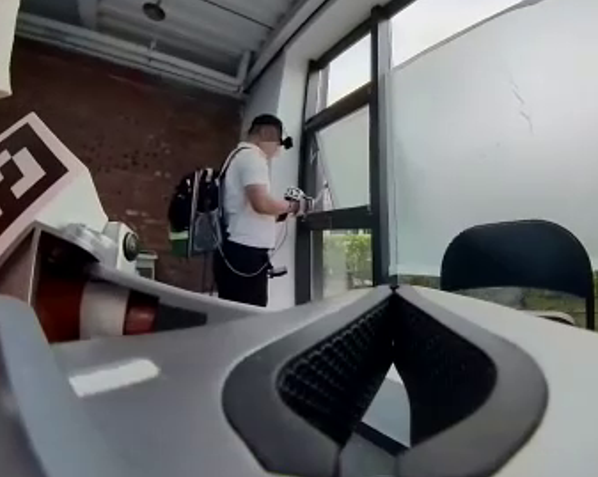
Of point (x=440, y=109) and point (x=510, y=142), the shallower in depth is point (x=510, y=142).
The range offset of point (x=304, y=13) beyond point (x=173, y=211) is 0.22 metres.
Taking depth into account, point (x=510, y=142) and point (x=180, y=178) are 2.89 metres apart.
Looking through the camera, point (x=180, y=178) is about 2.81 metres away.
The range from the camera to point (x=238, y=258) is 1.45 metres.
